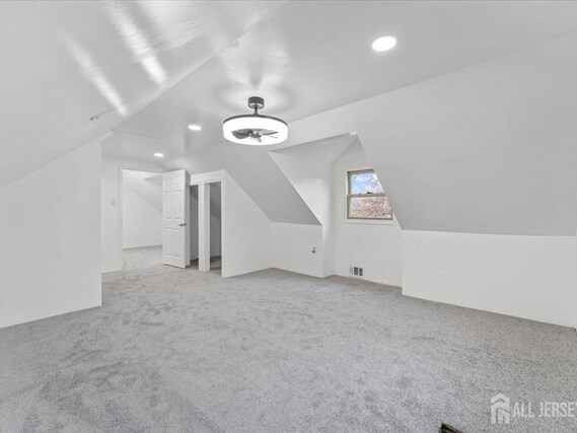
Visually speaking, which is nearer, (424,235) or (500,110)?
(500,110)

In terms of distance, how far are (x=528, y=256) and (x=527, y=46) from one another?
2.29 m

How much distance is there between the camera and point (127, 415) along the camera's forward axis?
1700mm

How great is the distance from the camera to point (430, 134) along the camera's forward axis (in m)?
2.73

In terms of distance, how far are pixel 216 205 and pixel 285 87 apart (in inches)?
199

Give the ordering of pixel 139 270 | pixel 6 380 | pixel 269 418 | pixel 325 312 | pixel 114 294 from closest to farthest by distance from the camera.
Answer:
1. pixel 269 418
2. pixel 6 380
3. pixel 325 312
4. pixel 114 294
5. pixel 139 270

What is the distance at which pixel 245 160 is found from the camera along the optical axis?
468 centimetres

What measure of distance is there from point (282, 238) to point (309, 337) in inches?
129

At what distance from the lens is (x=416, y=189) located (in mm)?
3356

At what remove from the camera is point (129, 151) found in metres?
5.28

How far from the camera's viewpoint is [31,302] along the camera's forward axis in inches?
126

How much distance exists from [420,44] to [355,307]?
2.83 m

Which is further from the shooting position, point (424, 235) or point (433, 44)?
point (424, 235)

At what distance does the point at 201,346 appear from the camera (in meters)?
2.53

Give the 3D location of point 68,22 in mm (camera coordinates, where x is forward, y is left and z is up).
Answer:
(812, 618, 546)

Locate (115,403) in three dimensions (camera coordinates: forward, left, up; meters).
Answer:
(1.80, 1.09, -1.18)

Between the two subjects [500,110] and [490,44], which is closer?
[490,44]

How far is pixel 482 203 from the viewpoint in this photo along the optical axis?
3.07m

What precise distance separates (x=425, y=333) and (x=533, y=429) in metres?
1.21

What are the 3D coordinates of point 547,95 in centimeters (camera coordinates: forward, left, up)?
(207, -201, 94)

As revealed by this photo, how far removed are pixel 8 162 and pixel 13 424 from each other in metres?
1.71

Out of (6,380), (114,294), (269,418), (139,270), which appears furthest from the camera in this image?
(139,270)

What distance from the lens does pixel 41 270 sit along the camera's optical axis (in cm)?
327
